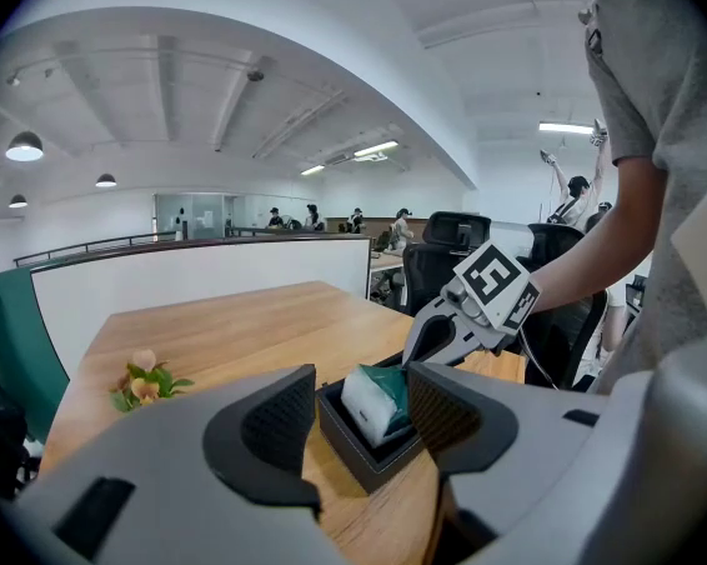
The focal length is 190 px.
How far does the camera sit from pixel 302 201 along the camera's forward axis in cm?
549.2

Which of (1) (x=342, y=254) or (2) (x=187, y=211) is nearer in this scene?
(1) (x=342, y=254)

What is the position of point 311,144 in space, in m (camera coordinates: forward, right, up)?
(4.290, -1.157, 3.703)

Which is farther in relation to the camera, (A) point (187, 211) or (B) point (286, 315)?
(A) point (187, 211)

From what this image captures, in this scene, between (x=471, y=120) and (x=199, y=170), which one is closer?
(x=471, y=120)

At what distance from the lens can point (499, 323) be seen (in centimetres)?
16.0

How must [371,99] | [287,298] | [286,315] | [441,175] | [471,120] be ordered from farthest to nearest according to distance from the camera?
[441,175] > [471,120] > [371,99] > [287,298] > [286,315]

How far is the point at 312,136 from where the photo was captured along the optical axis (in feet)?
12.814

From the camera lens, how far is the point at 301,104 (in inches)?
106.69

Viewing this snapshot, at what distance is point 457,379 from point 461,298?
0.512 feet

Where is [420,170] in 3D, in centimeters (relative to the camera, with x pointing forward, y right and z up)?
(390.0, 158.9, 265.8)

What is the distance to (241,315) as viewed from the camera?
598 mm

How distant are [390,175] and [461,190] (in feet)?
6.126

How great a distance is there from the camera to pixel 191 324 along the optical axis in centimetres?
49.7

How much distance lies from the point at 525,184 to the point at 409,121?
3.008 meters

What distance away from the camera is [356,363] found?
0.427 m

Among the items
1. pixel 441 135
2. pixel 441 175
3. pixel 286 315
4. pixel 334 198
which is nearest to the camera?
pixel 286 315

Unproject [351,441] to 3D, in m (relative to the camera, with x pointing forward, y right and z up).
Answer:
(0.170, -0.003, -0.170)

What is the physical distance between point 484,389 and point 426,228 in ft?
3.080

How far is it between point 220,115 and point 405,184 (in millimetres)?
4486

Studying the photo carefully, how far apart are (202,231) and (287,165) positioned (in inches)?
123.10

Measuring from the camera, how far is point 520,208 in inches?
108.54

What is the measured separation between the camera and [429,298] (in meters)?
1.015
